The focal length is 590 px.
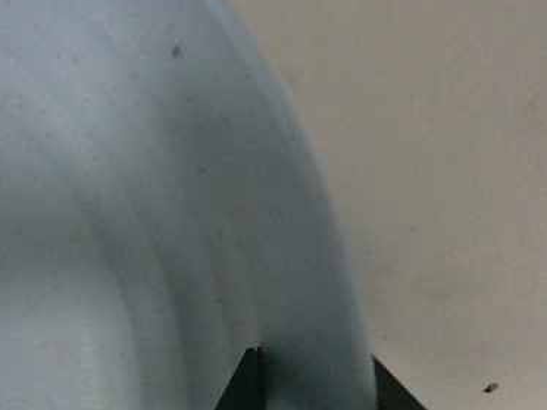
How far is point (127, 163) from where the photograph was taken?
0.10 meters

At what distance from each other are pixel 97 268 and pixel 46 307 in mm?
12

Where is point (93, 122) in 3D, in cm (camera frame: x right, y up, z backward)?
(-3.1, 1.4, -9.8)

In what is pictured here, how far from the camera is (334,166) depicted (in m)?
0.10

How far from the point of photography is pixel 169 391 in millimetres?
105

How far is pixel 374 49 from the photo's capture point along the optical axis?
101mm

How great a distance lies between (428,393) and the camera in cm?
11.0

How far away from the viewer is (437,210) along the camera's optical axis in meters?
0.10

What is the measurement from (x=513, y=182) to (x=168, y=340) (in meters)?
0.07

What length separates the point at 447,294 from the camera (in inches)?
4.22

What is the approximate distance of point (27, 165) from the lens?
9.9 centimetres

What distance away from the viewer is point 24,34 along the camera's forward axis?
0.311 ft

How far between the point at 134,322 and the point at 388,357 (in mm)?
47

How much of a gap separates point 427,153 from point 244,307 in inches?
1.63

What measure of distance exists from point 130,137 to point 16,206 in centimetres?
2.4

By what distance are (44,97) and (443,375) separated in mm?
87

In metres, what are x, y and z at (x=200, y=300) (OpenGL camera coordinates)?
(-0.013, -0.017, -0.103)

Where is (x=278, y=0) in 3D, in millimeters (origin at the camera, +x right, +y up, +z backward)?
(1, 34, -98)
